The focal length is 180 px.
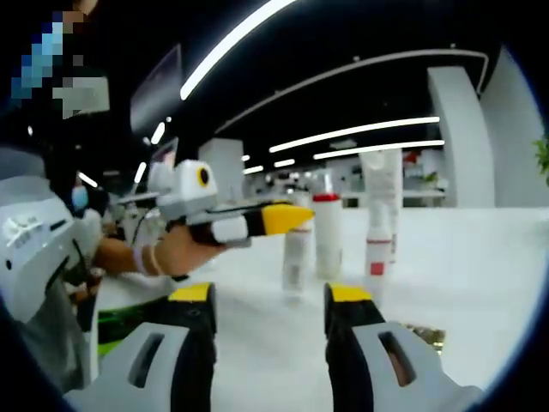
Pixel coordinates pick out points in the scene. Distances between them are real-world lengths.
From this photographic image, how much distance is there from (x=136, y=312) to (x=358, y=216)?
0.818 meters

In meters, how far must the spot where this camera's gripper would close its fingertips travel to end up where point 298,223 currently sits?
0.068

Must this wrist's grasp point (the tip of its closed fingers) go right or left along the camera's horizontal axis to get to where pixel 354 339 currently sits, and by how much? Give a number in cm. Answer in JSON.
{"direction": "right", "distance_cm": 2.0}

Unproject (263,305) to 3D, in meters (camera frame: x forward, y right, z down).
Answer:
(0.208, -0.010, 0.126)

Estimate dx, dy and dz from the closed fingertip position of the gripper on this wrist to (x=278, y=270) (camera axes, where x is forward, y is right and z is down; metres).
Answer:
(0.188, 0.001, 0.060)

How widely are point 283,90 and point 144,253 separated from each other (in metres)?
3.470

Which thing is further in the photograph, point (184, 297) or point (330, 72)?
point (330, 72)

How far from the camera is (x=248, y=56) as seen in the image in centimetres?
205.3

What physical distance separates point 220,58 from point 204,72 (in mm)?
350

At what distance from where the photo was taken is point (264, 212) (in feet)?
0.590

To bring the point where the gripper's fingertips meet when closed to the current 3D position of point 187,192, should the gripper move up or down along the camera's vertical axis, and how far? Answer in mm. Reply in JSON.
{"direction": "up", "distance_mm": 72}

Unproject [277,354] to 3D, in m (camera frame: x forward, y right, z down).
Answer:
(0.123, 0.005, 0.132)

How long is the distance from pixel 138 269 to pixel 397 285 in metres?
0.378

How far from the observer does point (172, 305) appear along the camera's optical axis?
2.84 inches

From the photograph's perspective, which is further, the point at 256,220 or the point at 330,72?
the point at 330,72

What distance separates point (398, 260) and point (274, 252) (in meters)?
0.275

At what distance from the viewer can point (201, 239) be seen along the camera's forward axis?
0.186 m

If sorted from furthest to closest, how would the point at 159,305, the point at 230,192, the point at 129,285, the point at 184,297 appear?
the point at 230,192 → the point at 129,285 → the point at 159,305 → the point at 184,297

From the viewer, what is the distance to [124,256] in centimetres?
21.4

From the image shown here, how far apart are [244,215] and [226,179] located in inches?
178.96

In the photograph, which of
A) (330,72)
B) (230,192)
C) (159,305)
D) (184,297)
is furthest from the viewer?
(230,192)

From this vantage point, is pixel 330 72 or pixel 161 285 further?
pixel 330 72

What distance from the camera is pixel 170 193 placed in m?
0.196

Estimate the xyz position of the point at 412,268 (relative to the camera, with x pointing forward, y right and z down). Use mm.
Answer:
(226, 235, 102)

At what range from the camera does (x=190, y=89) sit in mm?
2185

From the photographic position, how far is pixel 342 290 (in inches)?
3.62

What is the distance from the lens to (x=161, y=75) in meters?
0.615
